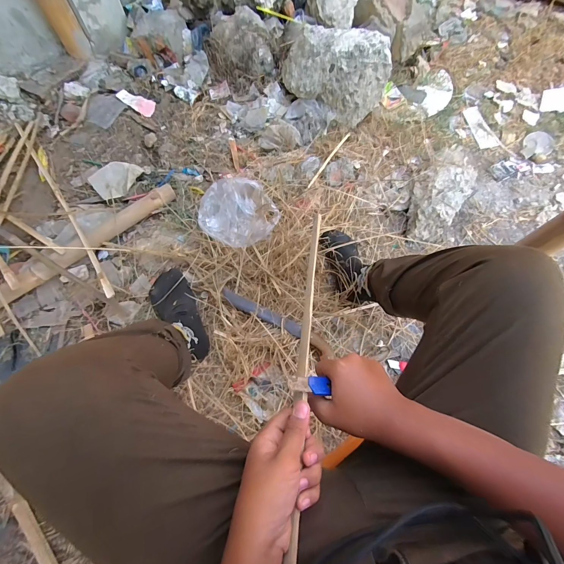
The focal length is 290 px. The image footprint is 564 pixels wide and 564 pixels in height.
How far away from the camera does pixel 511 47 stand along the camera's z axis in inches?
44.47

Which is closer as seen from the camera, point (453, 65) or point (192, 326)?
point (192, 326)

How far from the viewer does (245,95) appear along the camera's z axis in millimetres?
1030

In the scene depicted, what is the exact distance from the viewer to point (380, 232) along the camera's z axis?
0.860 metres

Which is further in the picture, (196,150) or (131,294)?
(196,150)

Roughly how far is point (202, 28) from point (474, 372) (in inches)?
54.17

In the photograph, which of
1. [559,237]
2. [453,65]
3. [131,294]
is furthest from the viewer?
[453,65]

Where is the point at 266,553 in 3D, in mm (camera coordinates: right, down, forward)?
(-13, 230, 242)

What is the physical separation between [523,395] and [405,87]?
44.61 inches

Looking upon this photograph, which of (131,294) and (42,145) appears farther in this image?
(42,145)

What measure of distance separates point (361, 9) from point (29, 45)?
1.146 metres

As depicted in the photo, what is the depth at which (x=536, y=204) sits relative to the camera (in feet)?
3.019

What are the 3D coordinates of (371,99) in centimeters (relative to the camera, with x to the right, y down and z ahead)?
(29.4, -60.1, 93.8)

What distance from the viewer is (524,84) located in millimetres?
1083

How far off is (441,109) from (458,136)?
0.121m

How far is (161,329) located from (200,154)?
0.663m

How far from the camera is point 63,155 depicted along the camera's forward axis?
91.9cm

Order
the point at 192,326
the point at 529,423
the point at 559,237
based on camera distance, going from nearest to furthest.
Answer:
the point at 529,423, the point at 559,237, the point at 192,326

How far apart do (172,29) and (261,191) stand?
2.497 feet

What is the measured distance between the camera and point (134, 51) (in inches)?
43.64

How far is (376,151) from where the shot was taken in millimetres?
985

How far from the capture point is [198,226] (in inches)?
31.54

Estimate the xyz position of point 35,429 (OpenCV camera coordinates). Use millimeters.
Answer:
(-206, 123, 239)
